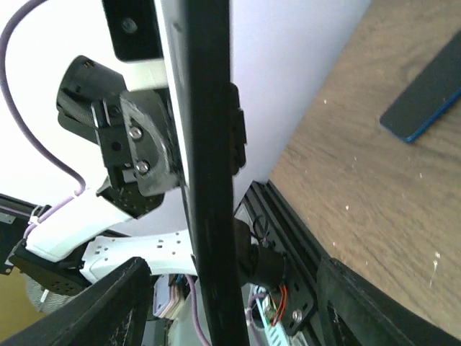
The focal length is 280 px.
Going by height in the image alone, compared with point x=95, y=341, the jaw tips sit higher.
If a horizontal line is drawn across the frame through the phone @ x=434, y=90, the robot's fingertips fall below it.
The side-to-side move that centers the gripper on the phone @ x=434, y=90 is 24.4 cm right.
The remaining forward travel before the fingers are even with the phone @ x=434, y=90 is 27.9 cm.
